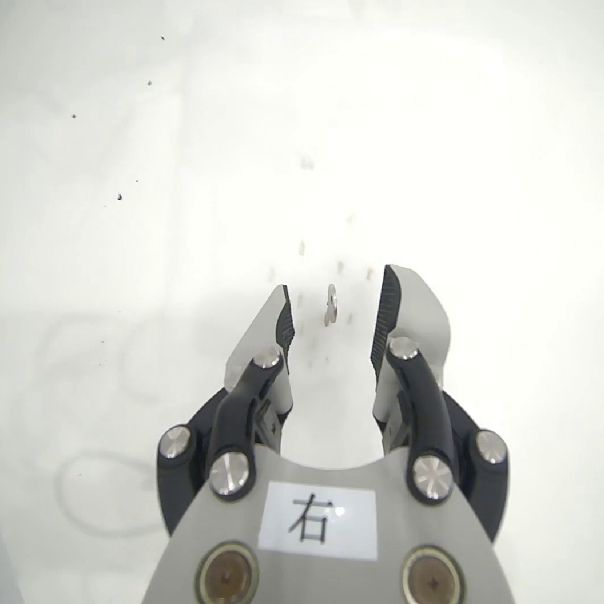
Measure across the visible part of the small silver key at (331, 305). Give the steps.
True size ~ 2.2 cm
Opposite edges: (329, 324), (334, 286)
Size in the image = sqrt((334 - 329)**2 + (324 - 286)**2) = 38 px
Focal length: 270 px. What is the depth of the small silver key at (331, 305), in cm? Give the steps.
Depth = focal length * true size / size in the image = 270 * 2.2 / 38 = 15.6 cm
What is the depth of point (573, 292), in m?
0.15
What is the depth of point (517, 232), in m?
0.16
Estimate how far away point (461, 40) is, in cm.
16.2
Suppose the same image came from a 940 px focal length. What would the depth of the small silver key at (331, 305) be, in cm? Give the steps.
Depth = focal length * true size / size in the image = 940 * 2.2 / 38 = 54.4 cm
